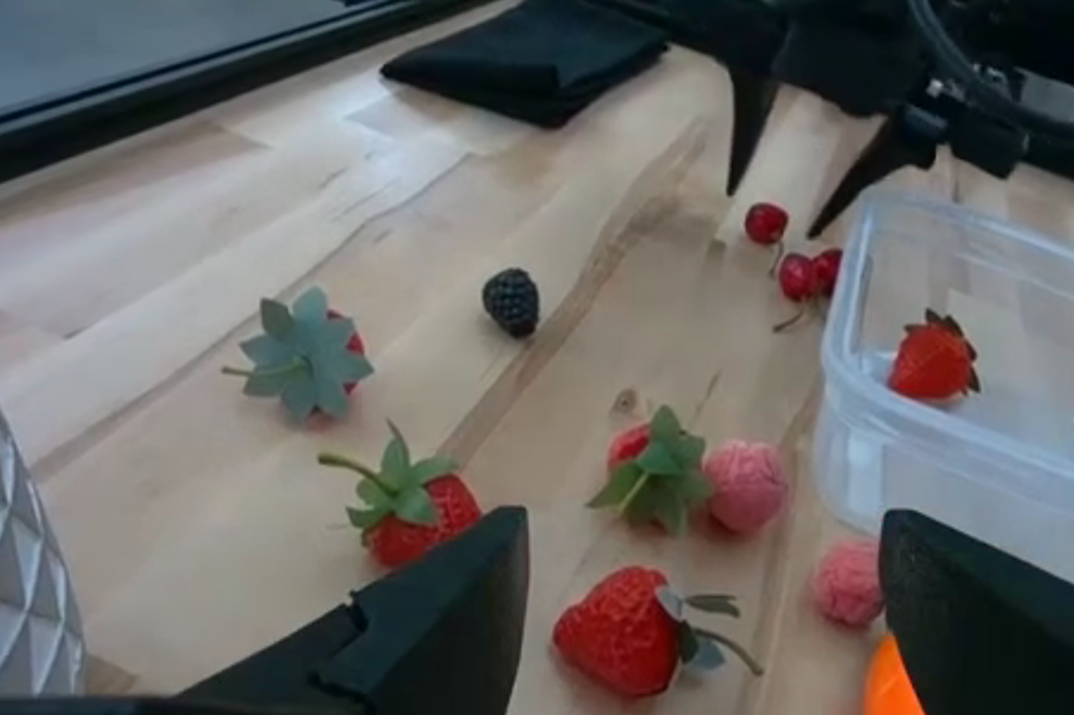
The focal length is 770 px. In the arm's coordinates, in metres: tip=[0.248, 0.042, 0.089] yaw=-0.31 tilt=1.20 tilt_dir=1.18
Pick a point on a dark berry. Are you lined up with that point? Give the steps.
Dark berry: pixel (508, 299)
Going straight down, the gripper lands: below the image
Gap right in the image ≈ -0.043 m
Gap up in the image ≈ 0.192 m
Image right, in the arm's axes = (cos(yaw), sin(yaw)) = (cos(-0.31), sin(-0.31)) = (0.952, -0.305)
Image up, in the arm's axes = (-sin(yaw), cos(yaw)) = (0.305, 0.952)
Move = gap right × image right + gap up × image up = -0.043 × (0.952, -0.305) + 0.192 × (0.305, 0.952) = (0.018, 0.196) m
Goal = tip + move = (0.248, 0.042) + (0.018, 0.196) = (0.266, 0.238) m
Length of the move = √(0.018² + 0.196²) = 0.197 m
Lined up (within 0.02 m)? 0.197 ≥ 0.02, so no
